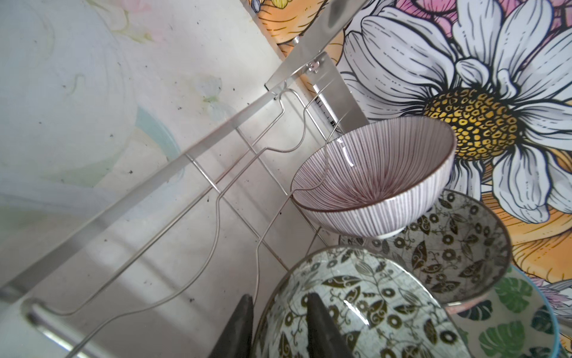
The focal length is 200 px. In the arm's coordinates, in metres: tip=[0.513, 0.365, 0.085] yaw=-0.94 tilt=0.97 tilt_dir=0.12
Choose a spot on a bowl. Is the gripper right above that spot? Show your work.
Bowl: at (390, 162)
Where the gripper would land: (278, 304)
Offset right in the image ~ 0.107 m
Offset up in the image ~ 0.093 m
Image right, in the arm's axes = (cos(yaw), sin(yaw)) = (cos(-0.94), sin(-0.94)) = (0.590, -0.808)
Image up, in the arm's axes = (-sin(yaw), cos(yaw)) = (0.808, 0.590)
Move = offset right * image right + offset up * image up = 0.107 * (0.590, -0.808) + 0.093 * (0.808, 0.590) = (0.138, -0.032) m
Target = tip + move = (0.513, 0.365) + (0.138, -0.032) = (0.651, 0.333) m
Length of the move = sqrt(0.138**2 + (-0.032)**2) = 0.142 m
Lined up (within 0.02 m)? 0.142 >= 0.02, so no
